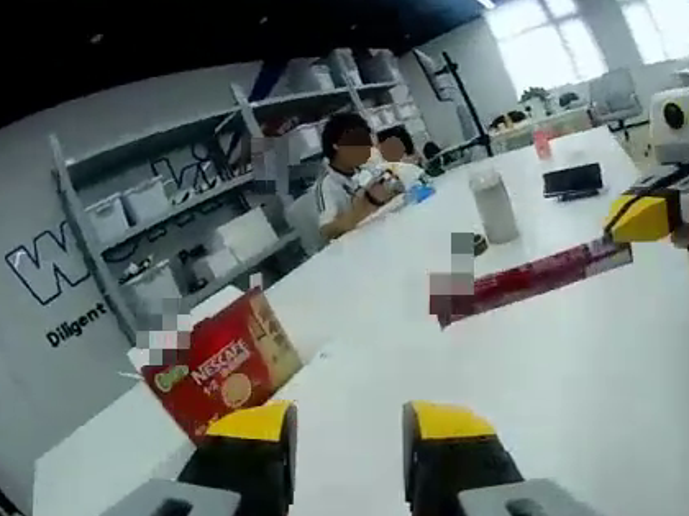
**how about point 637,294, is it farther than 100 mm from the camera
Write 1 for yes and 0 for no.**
1

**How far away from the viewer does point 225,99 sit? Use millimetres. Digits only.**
3150

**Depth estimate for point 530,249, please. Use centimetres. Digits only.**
61.9

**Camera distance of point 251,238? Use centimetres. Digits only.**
255.8

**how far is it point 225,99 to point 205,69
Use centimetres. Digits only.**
41.0

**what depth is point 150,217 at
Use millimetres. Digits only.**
1985

